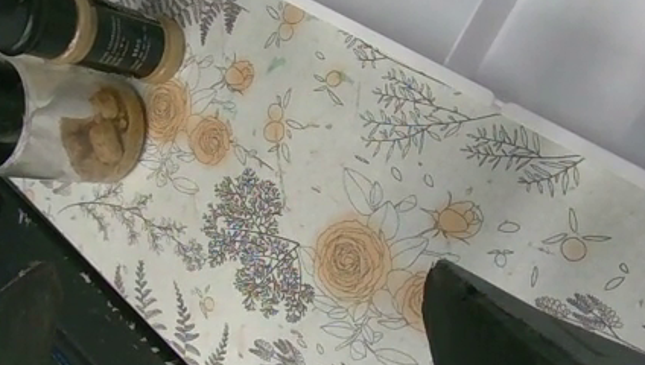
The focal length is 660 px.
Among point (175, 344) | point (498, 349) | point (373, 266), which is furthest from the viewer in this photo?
point (175, 344)

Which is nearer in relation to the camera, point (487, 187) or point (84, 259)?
point (487, 187)

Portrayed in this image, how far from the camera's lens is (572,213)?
10.69 inches

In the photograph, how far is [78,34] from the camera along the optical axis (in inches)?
12.20

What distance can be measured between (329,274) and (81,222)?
0.606ft

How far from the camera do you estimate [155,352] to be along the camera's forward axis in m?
0.377

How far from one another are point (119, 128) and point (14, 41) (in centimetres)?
9.1

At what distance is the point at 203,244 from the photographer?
36.3 centimetres

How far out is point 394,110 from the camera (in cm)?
31.0

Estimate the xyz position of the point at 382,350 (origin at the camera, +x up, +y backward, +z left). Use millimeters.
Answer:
(-78, -309, -27)

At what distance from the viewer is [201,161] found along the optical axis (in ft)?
1.199

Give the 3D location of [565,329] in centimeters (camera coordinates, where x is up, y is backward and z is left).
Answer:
(-2.2, -10.3, -3.6)

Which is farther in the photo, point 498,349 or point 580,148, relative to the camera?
point 580,148

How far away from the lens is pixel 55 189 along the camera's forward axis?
42.8cm

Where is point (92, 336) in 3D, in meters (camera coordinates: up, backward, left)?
(-0.099, -0.405, 0.148)

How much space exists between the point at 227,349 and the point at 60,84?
0.168 metres

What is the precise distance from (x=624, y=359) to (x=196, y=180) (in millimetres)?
297

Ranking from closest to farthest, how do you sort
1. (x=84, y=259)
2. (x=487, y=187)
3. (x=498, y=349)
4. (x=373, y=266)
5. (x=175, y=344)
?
(x=498, y=349) → (x=487, y=187) → (x=373, y=266) → (x=175, y=344) → (x=84, y=259)

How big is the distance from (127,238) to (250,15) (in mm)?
153

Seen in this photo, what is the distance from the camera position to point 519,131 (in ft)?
0.926

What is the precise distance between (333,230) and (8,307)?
0.722ft

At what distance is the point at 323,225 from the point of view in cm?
32.6

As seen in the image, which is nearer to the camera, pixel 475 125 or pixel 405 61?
pixel 405 61
